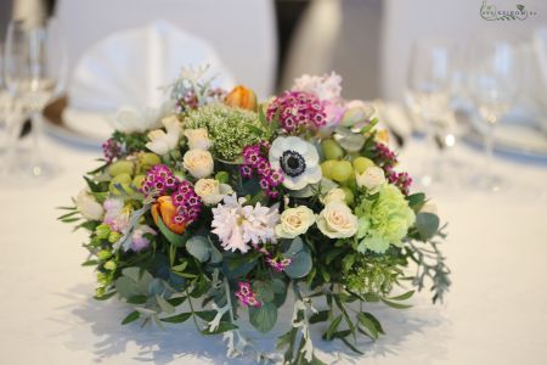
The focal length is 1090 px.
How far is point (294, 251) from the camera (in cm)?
96.6
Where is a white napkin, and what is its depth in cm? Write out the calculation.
Location: (134, 73)
Edge pixels: (63, 113), (204, 40)
Apparent span = sqrt((204 - 63)^2 + (113 - 40)^2) = 159 px
Physical span: about 24.1 cm
Depth = focal length * physical span / apparent span = 1090 * 24.1 / 159 = 165.2 cm
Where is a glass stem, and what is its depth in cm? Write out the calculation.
Location: (37, 142)
Edge pixels: (35, 174), (37, 111)
Apparent span = sqrt((37 - 35)^2 + (174 - 111)^2) = 63 px
Physical span: about 8.5 cm
Depth = focal length * physical span / apparent span = 1090 * 8.5 / 63 = 147.1 cm
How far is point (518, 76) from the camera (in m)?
1.370
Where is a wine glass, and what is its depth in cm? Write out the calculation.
Location: (492, 95)
Edge pixels: (486, 189), (495, 39)
Apparent span = sqrt((495 - 486)^2 + (189 - 39)^2) = 150 px
Physical span: about 19.0 cm
Depth = focal length * physical span / apparent span = 1090 * 19.0 / 150 = 138.1 cm
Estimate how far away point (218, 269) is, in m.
0.970
